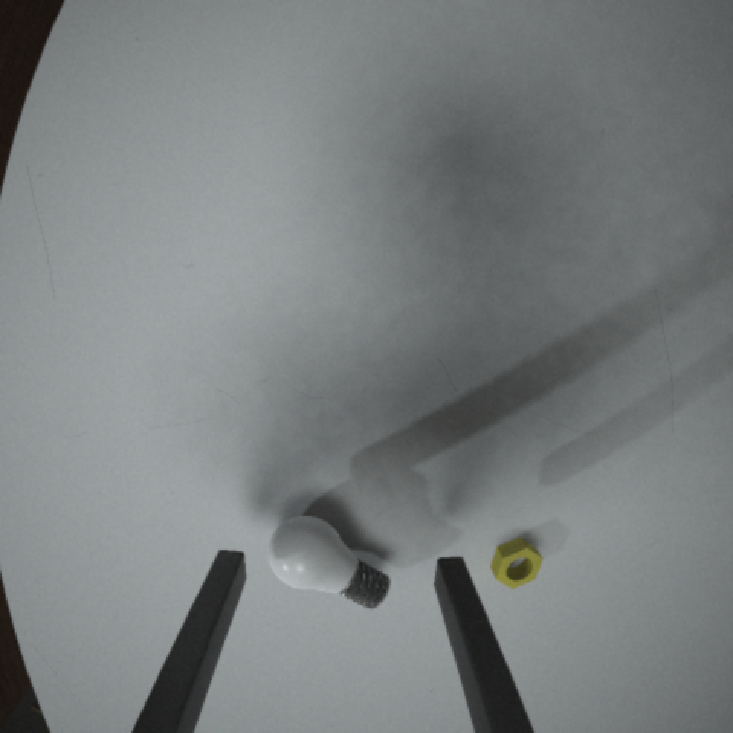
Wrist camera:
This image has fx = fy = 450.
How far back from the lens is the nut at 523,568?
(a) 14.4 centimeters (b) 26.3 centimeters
a
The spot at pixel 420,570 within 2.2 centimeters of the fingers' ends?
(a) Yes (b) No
b
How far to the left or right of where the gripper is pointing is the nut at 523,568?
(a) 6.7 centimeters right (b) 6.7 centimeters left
a
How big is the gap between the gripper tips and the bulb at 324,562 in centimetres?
0.6 centimeters
